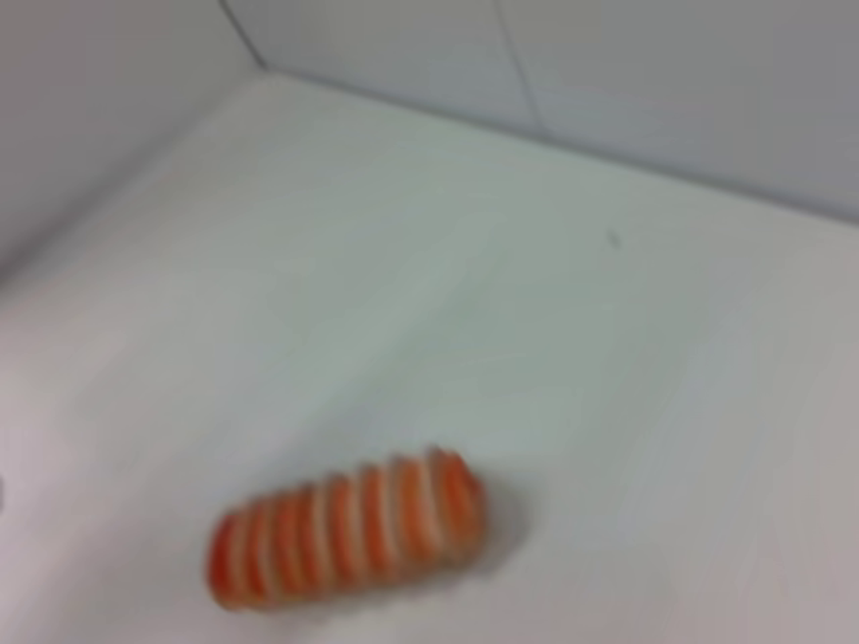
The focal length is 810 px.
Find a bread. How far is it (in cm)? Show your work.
Position in the image: (346, 527)
Edge pixels: (207, 573), (487, 497)
Apparent size = sqrt((487 - 207)^2 + (573 - 497)^2) = 290 px
Actual size: about 13.1 cm
Distance from the camera = focal length * actual size / apparent size = 810 * 13.1 / 290 = 36.6 cm
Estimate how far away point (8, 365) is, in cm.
62.0
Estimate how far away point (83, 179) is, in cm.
74.9
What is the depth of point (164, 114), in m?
0.765
